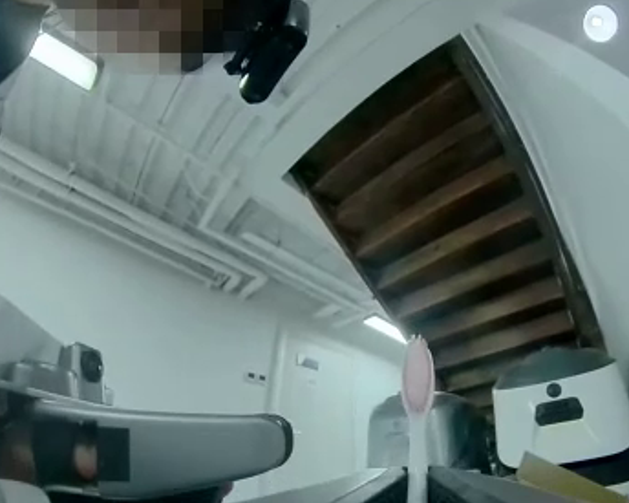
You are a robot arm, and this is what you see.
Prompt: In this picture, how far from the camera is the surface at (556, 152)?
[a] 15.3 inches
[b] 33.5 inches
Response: b

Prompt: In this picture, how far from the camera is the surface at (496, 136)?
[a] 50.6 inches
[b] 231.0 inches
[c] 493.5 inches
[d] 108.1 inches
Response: a

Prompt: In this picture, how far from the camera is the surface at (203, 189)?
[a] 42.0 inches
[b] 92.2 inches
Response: b

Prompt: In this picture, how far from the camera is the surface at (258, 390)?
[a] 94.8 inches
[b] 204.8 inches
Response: a

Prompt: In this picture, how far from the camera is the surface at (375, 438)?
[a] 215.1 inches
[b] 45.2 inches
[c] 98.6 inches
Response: b

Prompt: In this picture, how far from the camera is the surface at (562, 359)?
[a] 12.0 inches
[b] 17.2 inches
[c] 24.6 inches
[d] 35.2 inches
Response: c

